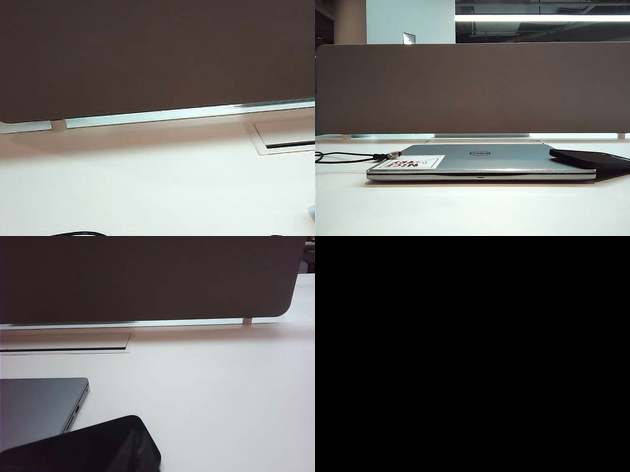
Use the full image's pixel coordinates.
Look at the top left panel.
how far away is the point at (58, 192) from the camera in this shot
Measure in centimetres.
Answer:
47.1 centimetres
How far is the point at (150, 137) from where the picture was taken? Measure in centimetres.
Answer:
59.6 centimetres
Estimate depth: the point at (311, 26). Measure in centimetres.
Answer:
56.8 centimetres
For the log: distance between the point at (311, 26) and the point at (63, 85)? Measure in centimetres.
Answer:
39.4 centimetres
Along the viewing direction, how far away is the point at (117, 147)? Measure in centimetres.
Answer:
57.2 centimetres
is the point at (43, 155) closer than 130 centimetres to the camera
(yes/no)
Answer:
Yes
